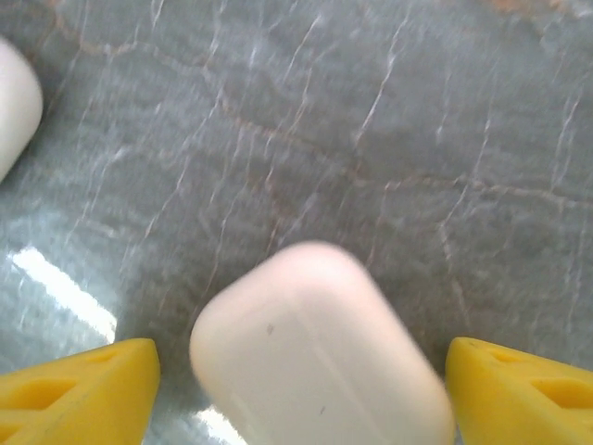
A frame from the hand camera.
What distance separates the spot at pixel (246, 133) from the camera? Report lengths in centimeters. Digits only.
8.8
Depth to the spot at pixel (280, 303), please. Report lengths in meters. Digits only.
0.073
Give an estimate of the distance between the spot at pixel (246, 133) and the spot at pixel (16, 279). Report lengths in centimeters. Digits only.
7.1
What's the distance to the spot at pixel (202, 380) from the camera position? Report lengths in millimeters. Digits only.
78
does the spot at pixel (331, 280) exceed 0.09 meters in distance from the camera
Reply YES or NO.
NO.
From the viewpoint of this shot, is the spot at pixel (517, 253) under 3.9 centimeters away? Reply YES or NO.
NO.
